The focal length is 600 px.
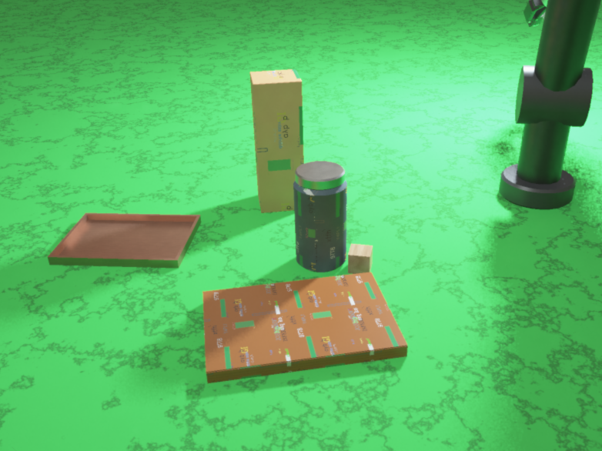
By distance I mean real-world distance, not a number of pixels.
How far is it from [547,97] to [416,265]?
32.6 centimetres

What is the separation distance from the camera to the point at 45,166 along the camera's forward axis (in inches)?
46.41

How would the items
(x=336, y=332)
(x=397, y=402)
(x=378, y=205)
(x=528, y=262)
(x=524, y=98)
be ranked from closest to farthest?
1. (x=397, y=402)
2. (x=336, y=332)
3. (x=528, y=262)
4. (x=524, y=98)
5. (x=378, y=205)

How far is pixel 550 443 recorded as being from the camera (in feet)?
1.84

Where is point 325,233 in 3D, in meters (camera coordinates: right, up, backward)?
(0.032, -0.011, -0.788)

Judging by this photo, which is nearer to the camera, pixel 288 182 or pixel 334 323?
pixel 334 323

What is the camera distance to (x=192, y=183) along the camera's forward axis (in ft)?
3.58

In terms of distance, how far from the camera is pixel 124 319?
0.74 meters

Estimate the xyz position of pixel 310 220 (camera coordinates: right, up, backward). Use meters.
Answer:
(0.012, 0.006, -0.781)

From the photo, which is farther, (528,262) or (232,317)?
(528,262)

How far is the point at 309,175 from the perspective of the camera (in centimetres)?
76.6

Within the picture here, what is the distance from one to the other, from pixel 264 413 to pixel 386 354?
152 mm

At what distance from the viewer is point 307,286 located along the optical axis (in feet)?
2.52

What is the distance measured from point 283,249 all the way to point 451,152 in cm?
47.9

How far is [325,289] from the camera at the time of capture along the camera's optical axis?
2.494ft

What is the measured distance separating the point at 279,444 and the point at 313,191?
0.32 metres

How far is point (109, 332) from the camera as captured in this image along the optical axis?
720mm

